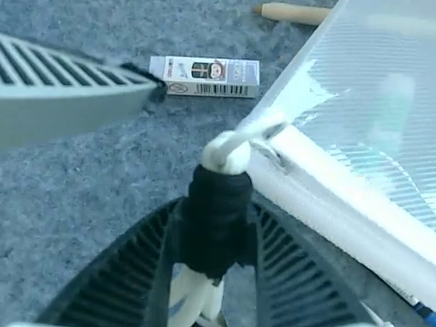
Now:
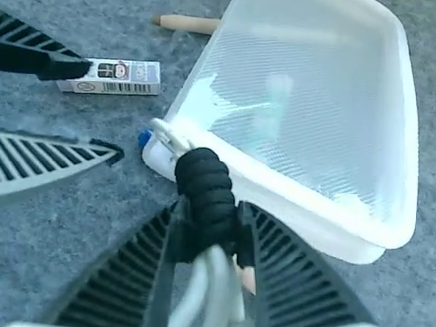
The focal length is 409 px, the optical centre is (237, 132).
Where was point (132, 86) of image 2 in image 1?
[228, 87]
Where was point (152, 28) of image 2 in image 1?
[251, 22]
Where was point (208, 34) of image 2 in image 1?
[315, 24]
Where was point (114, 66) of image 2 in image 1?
[209, 66]
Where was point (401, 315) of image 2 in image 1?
out of view
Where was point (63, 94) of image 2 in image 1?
hidden
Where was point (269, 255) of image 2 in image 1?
on the gripper
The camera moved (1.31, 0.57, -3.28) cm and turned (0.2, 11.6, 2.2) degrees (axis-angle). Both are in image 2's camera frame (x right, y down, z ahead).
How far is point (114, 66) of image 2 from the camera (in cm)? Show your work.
In image 1: (209, 66)
Lens distortion: small
Corrected for the turn = (209, 66) rotated by (-0.2, -11.6, -2.2) degrees = (121, 68)
Shift in x = 121 - 114 = 7 px, too small to triangulate
Estimated depth: about 25.0 cm
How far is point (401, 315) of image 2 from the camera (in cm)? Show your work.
In image 1: out of view, so can't triangulate
Estimated depth: about 22.5 cm
